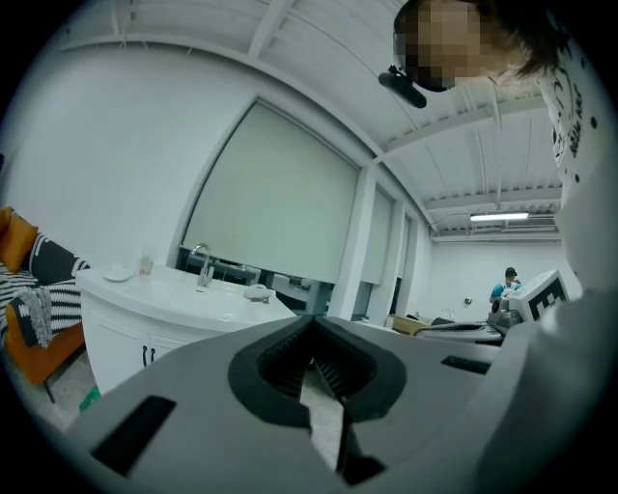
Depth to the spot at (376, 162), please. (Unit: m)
1.82

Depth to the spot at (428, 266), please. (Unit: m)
3.16

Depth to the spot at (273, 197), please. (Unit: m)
1.25

